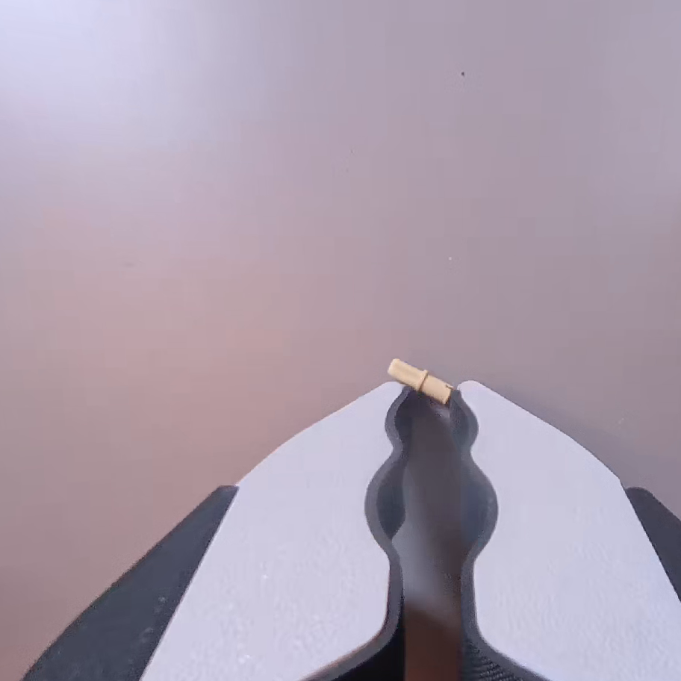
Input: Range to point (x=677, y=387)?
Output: 13.5cm.
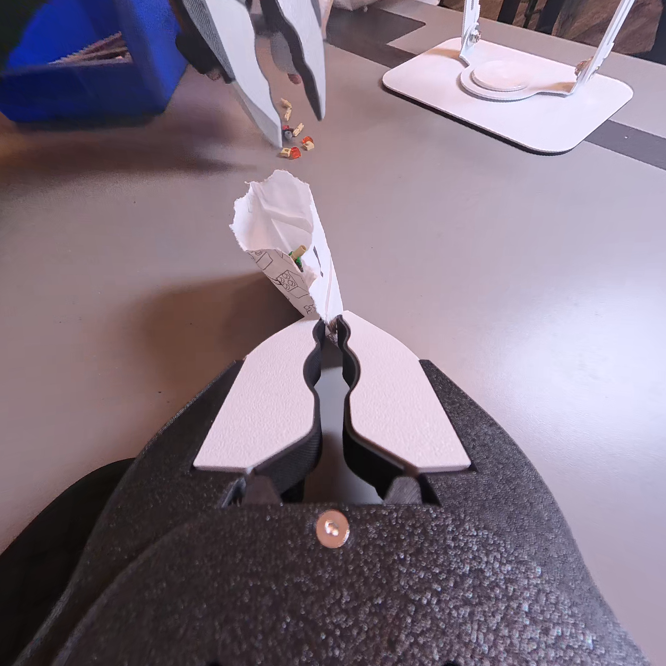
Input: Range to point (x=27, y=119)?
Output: 32.7cm.
